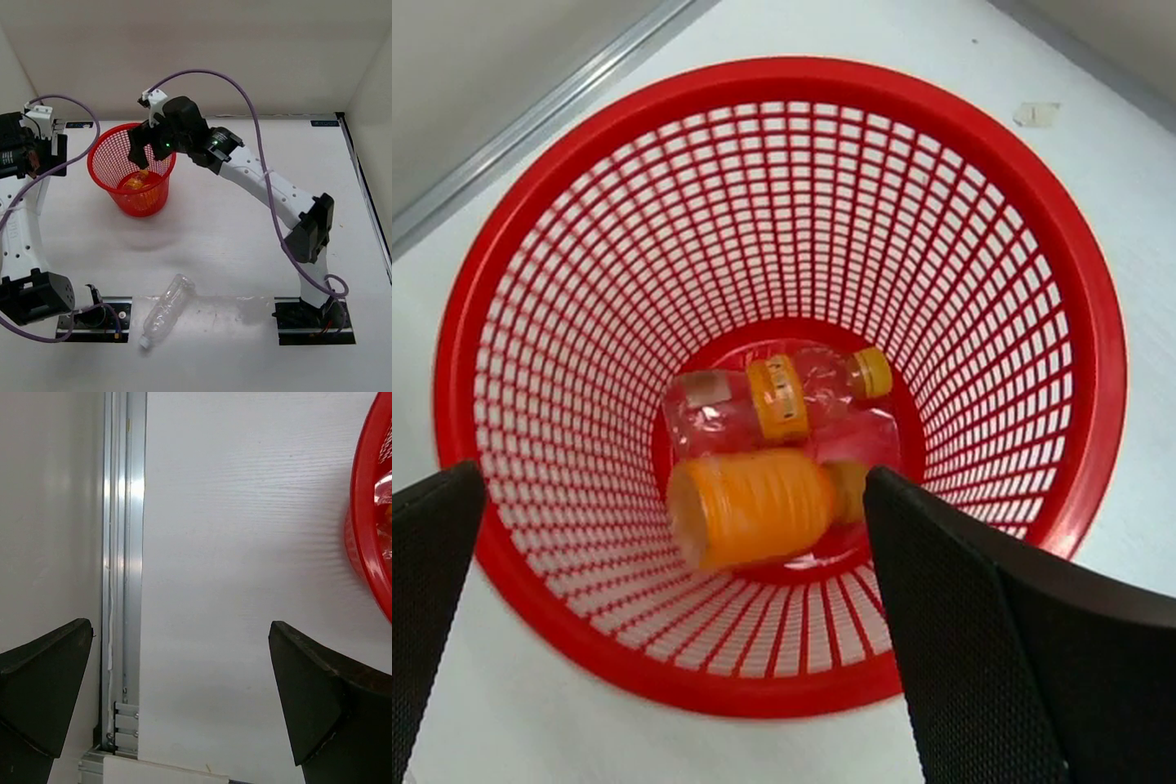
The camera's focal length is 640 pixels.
Input: How far ahead of the fingertips is the orange label near (771, 397), measured along the gripper's pointing direction?
Options: 24 cm | 17 cm
Output: 17 cm
Input: Is the orange label near (771, 397) positioned to the left or right of the gripper in this frame?
Options: left | right
Output: right
